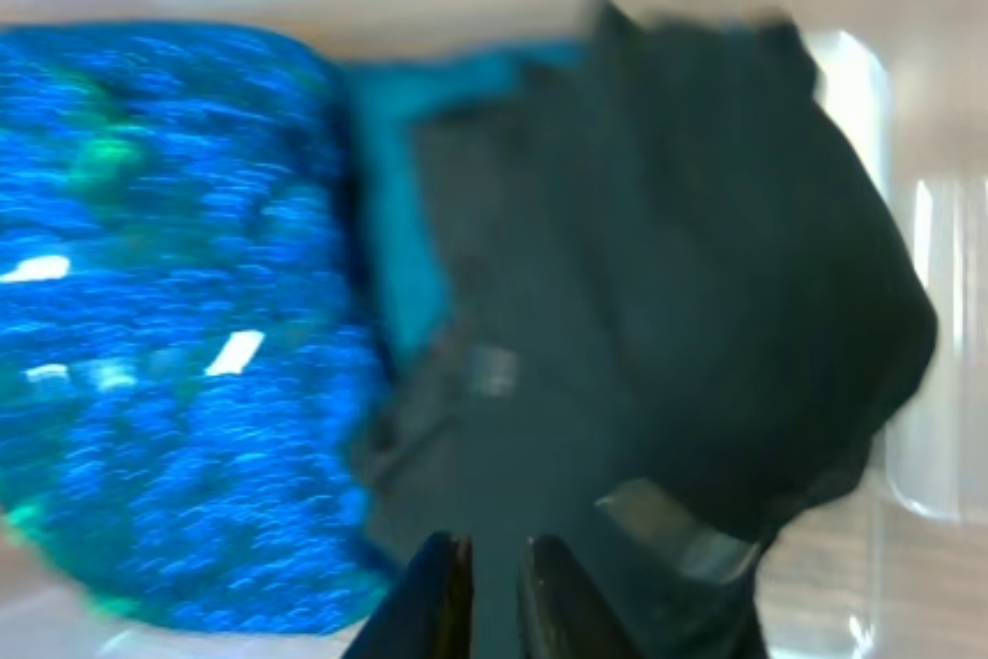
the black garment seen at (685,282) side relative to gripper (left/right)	Right
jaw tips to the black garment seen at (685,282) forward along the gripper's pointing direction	102 mm
